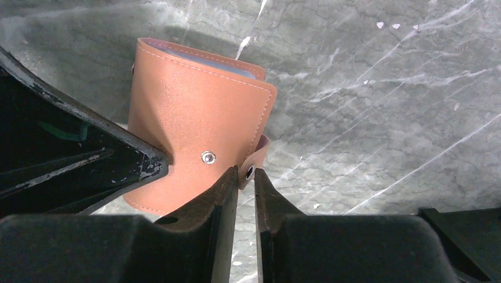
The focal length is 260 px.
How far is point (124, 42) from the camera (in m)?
0.143
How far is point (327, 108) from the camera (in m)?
0.178
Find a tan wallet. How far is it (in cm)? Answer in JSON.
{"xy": [202, 97], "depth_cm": 13.6}
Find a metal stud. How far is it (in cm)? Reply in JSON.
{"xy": [207, 155], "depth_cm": 15.1}
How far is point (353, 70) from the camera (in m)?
0.167
